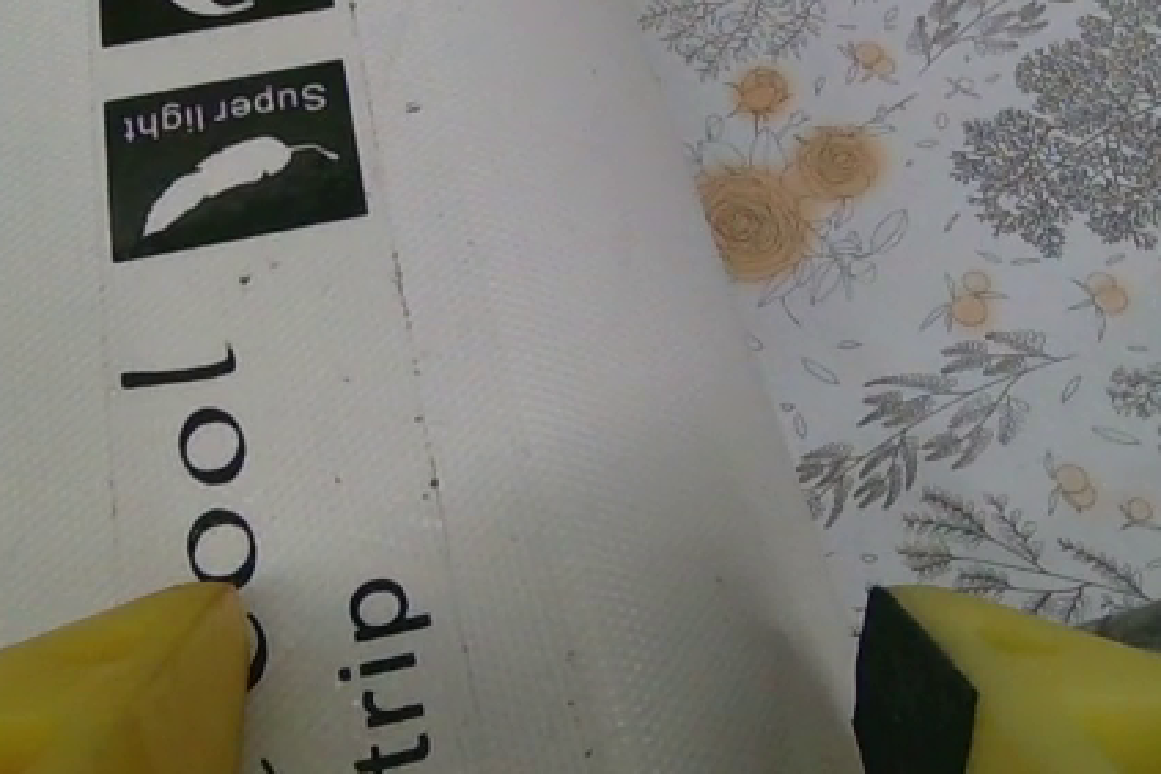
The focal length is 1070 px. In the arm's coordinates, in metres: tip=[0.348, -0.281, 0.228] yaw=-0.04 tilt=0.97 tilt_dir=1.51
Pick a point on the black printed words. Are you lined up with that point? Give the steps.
Black printed words: at (193, 473)
Spot straight below the gripper: (565, 645)
Offset right in the image ~ -0.033 m
Offset up in the image ~ 0.014 m
Image right, in the arm's axes = (cos(yaw), sin(yaw)) = (cos(-0.04), sin(-0.04)) = (0.999, -0.040)
Image up, in the arm's axes = (-sin(yaw), cos(yaw)) = (0.040, 0.999)
Move = offset right * image right + offset up * image up = -0.033 * (0.999, -0.040) + 0.014 * (0.040, 0.999) = (-0.032, 0.015) m
Target = tip + move = (0.348, -0.281) + (-0.032, 0.015) = (0.316, -0.266) m
Distance to move = sqrt((-0.032)**2 + 0.015**2) = 0.035 m
Lined up (within 0.02 m)? 0.035 >= 0.02, so no
